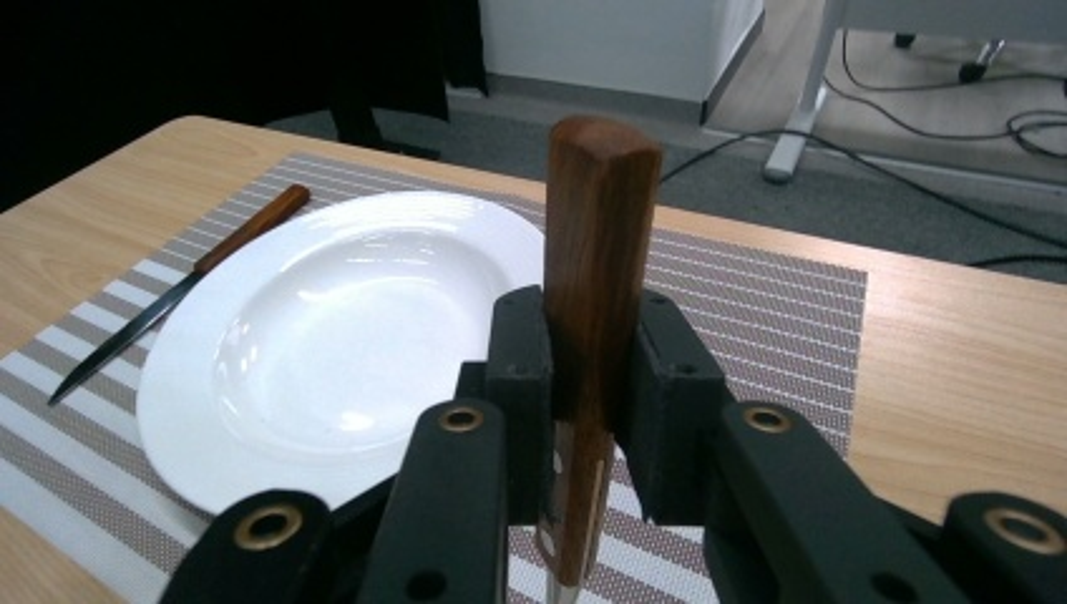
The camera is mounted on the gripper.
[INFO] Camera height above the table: 22 cm
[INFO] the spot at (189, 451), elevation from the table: 3 cm
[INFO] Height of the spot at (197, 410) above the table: 3 cm
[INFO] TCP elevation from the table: 14 cm
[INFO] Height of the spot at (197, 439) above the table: 3 cm
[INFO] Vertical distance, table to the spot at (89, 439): 0 cm
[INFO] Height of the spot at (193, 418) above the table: 3 cm
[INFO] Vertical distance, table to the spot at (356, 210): 4 cm
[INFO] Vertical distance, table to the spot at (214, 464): 3 cm
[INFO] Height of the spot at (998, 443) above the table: 0 cm
